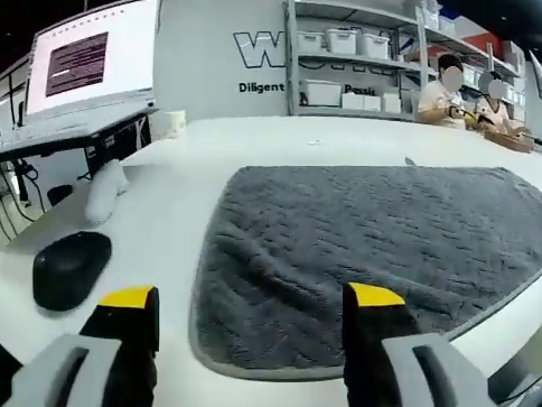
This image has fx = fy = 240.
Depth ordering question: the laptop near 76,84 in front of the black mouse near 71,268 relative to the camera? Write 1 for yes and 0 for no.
0

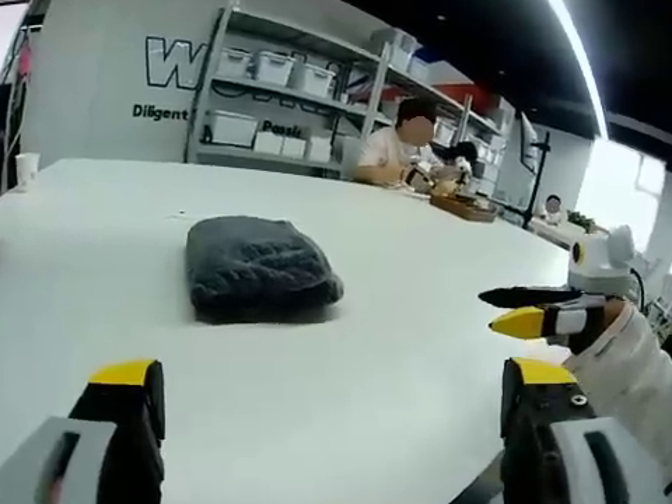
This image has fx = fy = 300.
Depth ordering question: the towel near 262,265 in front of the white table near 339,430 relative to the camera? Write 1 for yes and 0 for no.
0

